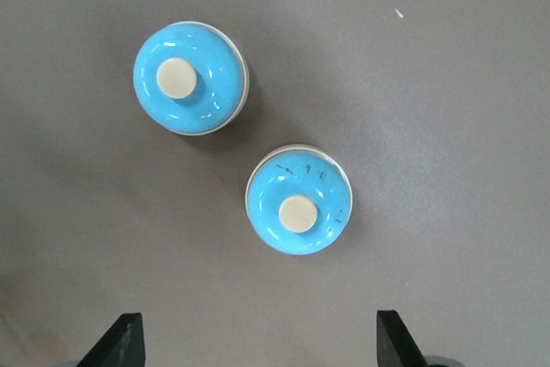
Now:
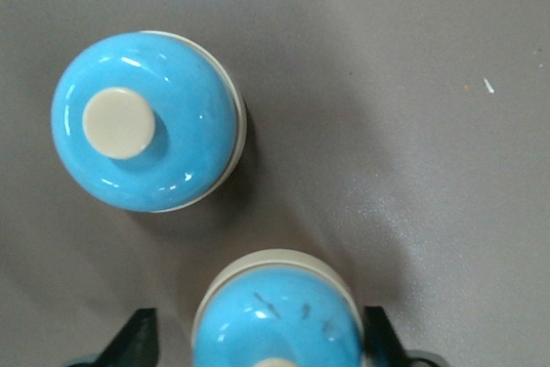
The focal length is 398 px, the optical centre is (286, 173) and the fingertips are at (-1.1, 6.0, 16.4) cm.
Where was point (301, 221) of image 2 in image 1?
[295, 126]
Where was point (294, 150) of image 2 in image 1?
[281, 81]
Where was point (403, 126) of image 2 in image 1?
[348, 51]
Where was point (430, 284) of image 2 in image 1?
[384, 150]
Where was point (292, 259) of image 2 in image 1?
[294, 147]
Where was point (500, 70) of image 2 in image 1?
[404, 1]
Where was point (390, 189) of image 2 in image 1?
[347, 94]
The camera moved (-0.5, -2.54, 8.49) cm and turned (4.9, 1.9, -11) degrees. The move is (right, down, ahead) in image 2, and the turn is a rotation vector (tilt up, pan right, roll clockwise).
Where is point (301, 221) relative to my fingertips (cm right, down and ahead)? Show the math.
In image 1: (295, 126)
Lens distortion: small
Corrected for the turn = (295, 126) rotated by (-4.9, -1.9, 11) degrees = (287, 161)
Parallax in y = 161 - 221 = -60 px
Pixels from centre = 161 - 173 = -12 px
Depth = (focal length · move down - pixels from centre · move ahead) / parallax = (398 · (-2.54) - (-12) · 8.49) / (-60) = (-1010.92 - (-101.88)) / (-60) = -909.04 / (-60) = 15.2 cm
Right of the camera = (x - centre x) · depth / focal length = (301 - 286) · 15.2 / 398 = 0.6 cm
Down from the camera = (y - centre y) · depth / focal length = (221 - 173) · 15.2 / 398 = 1.8 cm
From the fingertips = (right, down, depth) - fingertips = (0.6, 1.8, 15.2) - (-1.1, 6.0, 16.4) = (1.7, -4.2, -1.2) cm
Would closing now pinch that exact spot? no
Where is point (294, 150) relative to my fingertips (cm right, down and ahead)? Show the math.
In image 1: (281, 81)
Lens distortion: small
Corrected for the turn = (281, 81) rotated by (-4.9, -1.9, 11) degrees = (282, 115)
Parallax in y = 115 - 150 = -35 px
Pixels from centre = 115 - 173 = -58 px
Depth = (focal length · move down - pixels from centre · move ahead) / parallax = (398 · (-2.54) - (-58) · 8.49) / (-35) = (-1010.92 - (-492.42)) / (-35) = -518.5 / (-35) = 14.8 cm
Right of the camera = (x - centre x) · depth / focal length = (294 - 286) · 14.8 / 398 = 0.3 cm
Down from the camera = (y - centre y) · depth / focal length = (150 - 173) · 14.8 / 398 = -0.9 cm
From the fingertips = (right, down, depth) - fingertips = (0.3, -0.9, 14.8) - (-1.1, 6.0, 16.4) = (1.4, -6.9, -1.6) cm
Would closing now pinch that exact spot? no
